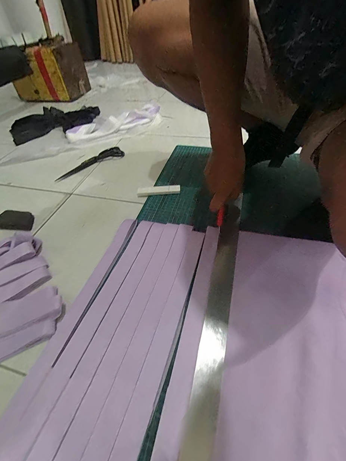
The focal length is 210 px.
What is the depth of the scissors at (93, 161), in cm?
71.0
